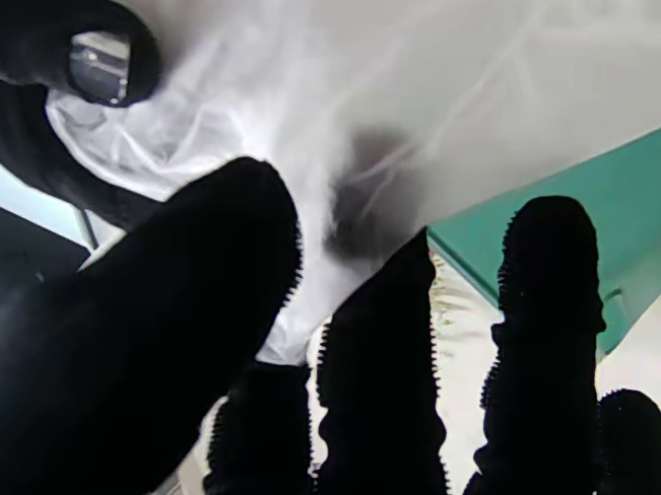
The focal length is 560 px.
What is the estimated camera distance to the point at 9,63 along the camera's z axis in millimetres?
125

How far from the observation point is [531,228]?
0.373ft

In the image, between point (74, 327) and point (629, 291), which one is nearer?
point (74, 327)

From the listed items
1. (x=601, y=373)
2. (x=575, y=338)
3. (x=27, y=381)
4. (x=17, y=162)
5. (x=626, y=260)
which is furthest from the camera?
(x=601, y=373)

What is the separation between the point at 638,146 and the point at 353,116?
221 millimetres

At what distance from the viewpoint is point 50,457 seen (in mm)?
53

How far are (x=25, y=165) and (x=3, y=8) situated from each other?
6.4 centimetres

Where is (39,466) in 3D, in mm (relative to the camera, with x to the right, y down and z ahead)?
(-28, 21, 52)

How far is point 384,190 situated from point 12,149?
11.7 cm

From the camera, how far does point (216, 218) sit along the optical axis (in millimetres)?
72

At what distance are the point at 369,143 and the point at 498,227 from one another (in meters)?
0.191

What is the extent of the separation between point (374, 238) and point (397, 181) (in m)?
0.014

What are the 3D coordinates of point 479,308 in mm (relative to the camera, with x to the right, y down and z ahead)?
(193, 79, 699)

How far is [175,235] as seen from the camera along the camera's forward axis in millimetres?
69

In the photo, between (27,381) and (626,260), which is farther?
(626,260)

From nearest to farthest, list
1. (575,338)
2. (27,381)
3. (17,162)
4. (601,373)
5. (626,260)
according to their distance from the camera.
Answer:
1. (27,381)
2. (575,338)
3. (17,162)
4. (626,260)
5. (601,373)

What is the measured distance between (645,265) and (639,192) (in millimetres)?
49

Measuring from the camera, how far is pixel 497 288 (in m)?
0.282

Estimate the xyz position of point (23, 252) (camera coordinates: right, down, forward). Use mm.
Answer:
(-1758, 35, 3292)

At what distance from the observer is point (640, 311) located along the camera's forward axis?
1.145ft

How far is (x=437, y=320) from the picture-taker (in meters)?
0.735

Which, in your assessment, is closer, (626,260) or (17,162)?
(17,162)

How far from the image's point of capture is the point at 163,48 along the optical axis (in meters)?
0.135
